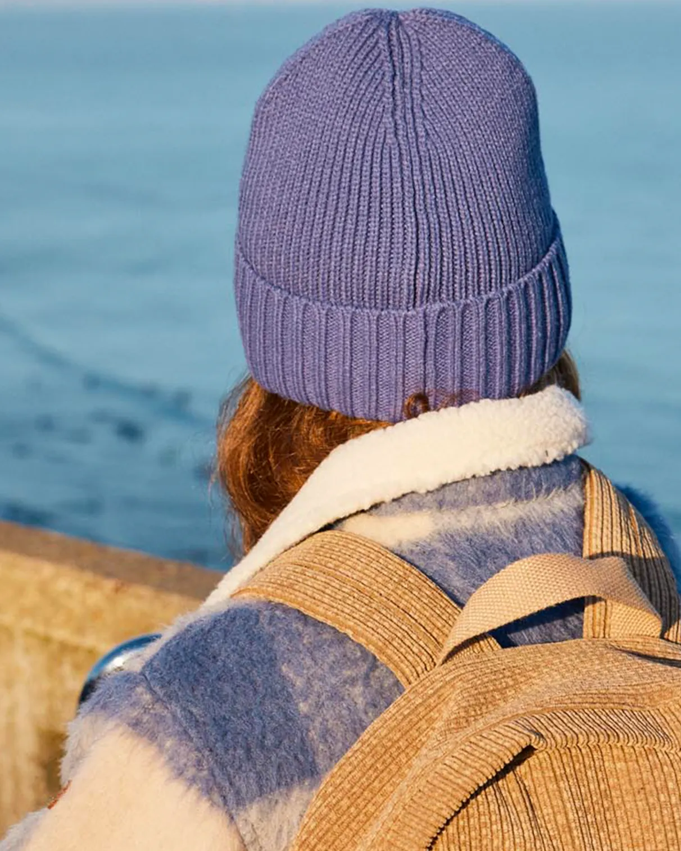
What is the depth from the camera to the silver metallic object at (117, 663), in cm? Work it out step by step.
Opposite edges: (78, 704), (160, 633)
Real size across the view ≈ 7.4 cm
Apparent size = sqrt((160 - 78)^2 + (704 - 633)^2) = 108 px
Focal length ≈ 3420 px
Distance from the camera = focal length * real size / apparent size = 3420 * 7.4 / 108 = 234.3 cm
